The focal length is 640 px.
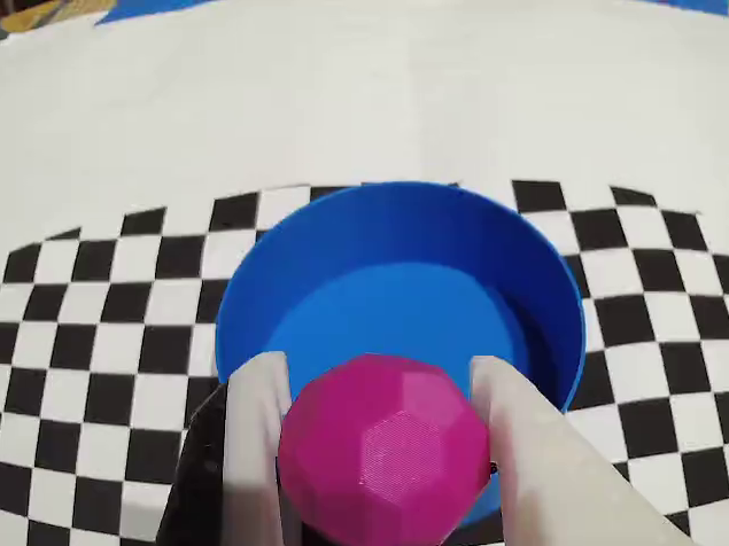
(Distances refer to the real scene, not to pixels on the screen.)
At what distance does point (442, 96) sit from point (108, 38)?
0.224 meters

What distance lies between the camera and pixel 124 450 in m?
0.188

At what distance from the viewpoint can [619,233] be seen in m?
0.222

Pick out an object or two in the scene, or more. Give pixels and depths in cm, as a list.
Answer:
- pink ball [382, 445]: 8.6 cm
- box [400, 238]: 21.6 cm

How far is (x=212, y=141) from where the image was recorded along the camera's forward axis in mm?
272

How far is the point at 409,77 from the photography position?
0.291m

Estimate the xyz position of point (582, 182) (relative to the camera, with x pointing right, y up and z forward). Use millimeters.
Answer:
(87, 36, 240)

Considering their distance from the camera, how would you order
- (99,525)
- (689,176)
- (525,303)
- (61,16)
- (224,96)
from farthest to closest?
(61,16) > (224,96) > (689,176) > (525,303) > (99,525)

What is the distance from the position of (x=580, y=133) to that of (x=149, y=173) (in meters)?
0.193

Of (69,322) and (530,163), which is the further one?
(530,163)

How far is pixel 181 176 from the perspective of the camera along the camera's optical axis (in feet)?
0.855

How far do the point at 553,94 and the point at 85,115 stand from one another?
0.794ft

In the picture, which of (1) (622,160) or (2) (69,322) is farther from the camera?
(1) (622,160)

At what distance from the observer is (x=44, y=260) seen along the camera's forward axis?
0.782 feet

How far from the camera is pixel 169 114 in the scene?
288 mm

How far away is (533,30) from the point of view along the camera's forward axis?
31.5 cm

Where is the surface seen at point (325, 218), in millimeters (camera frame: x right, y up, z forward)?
(-12, 17, 200)

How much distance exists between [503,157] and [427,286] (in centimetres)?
7.1
